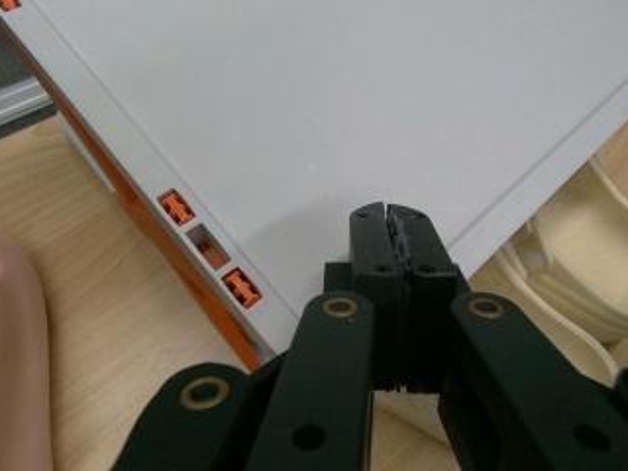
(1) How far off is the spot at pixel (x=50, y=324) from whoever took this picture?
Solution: 257 millimetres
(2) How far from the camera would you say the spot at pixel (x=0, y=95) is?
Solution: 1057 millimetres
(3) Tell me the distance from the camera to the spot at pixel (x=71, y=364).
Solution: 250 millimetres
